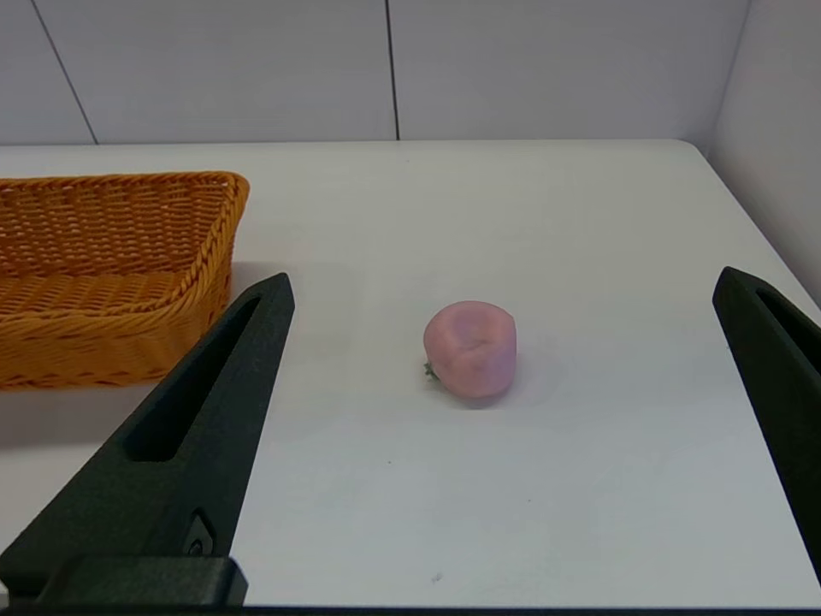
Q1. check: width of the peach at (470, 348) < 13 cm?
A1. Yes.

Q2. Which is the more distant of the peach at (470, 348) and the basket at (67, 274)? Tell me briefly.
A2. The basket lies farther out.

